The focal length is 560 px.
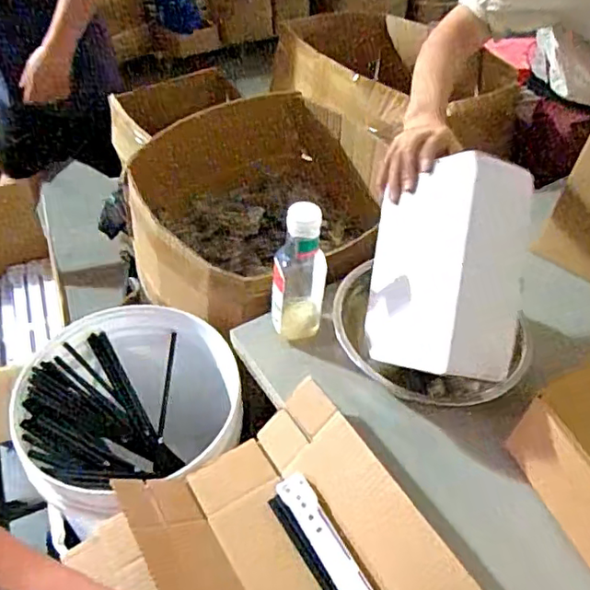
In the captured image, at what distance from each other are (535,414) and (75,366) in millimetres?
647

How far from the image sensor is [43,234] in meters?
1.268

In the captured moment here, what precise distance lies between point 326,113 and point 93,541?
850 millimetres

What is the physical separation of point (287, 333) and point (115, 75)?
1.248 m

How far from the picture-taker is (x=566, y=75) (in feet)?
3.502

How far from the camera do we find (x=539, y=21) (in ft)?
3.090

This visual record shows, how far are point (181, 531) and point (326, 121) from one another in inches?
31.51

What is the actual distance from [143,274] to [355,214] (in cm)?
47.4

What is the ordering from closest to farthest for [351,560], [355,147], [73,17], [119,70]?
1. [351,560]
2. [355,147]
3. [73,17]
4. [119,70]

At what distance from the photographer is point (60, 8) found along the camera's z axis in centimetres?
135.9

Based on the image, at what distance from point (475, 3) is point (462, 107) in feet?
0.623

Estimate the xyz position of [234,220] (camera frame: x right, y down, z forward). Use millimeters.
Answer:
(-137, -171, 1273)

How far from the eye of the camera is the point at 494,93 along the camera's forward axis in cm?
105.4

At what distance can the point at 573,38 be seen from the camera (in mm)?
994

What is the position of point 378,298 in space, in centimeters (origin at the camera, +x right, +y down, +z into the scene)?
(10.9, 0.4, 73.1)

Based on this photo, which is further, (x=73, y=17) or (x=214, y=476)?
(x=73, y=17)

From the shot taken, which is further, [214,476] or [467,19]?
[467,19]

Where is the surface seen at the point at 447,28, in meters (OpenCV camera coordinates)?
(0.248, -0.432, 0.895)

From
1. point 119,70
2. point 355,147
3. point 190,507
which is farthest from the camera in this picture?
point 119,70

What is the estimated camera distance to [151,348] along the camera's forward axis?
0.915 meters

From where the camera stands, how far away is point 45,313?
3.721 feet

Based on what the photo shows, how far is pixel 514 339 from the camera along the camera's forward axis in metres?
0.652

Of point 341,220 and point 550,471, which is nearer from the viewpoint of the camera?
point 550,471
